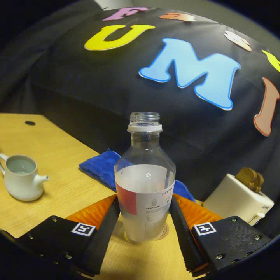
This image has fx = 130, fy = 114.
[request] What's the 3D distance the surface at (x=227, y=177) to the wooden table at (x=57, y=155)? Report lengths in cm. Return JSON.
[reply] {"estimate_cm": 53.4}
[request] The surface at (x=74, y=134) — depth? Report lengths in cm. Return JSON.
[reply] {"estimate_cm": 48.4}
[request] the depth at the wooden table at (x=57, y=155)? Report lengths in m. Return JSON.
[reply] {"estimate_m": 0.323}
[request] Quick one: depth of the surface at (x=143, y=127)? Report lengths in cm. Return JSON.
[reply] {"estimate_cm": 9.9}
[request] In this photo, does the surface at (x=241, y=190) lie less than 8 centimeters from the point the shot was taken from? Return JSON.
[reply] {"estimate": false}
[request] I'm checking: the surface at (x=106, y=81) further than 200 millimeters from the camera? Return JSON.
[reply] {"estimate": true}
